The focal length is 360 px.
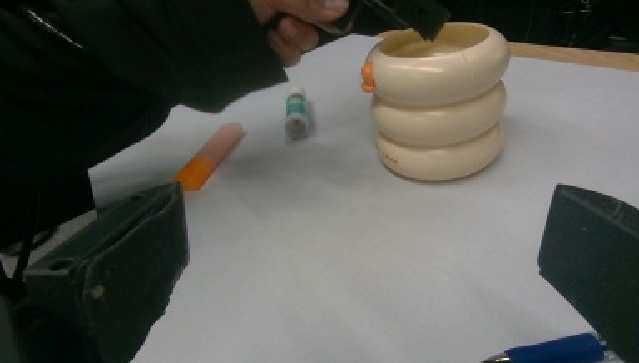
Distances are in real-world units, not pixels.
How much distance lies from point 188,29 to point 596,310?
0.25 m

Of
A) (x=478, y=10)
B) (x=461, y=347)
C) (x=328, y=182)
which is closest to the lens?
(x=461, y=347)

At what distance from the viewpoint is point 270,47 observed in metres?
0.26

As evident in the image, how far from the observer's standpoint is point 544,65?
40.5 centimetres

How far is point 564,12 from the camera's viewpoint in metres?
1.52

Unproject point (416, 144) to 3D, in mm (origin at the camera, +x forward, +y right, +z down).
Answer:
(263, 71, -27)

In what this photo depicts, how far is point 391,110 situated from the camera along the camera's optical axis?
10.31 inches

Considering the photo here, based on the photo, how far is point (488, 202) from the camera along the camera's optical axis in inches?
9.97

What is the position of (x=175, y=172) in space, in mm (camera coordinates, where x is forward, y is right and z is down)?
(395, -156, -10)

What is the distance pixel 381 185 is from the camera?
296 mm

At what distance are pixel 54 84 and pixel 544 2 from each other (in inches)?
65.15

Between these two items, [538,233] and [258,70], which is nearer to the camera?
[538,233]

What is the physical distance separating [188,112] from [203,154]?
0.627ft

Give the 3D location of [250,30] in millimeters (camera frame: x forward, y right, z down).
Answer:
(245, -47, -103)

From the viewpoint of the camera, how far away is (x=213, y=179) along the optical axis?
365 millimetres

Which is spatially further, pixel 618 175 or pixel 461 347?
pixel 618 175

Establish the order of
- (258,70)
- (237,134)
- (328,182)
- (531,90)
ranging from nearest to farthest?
(258,70) → (328,182) → (531,90) → (237,134)

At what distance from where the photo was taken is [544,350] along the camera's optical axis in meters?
0.16

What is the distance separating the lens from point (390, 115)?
0.27 metres

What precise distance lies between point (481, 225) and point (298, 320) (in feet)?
0.43

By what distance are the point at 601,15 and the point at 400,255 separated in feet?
6.65

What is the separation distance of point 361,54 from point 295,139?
0.27 meters

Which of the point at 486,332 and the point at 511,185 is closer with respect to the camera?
the point at 486,332
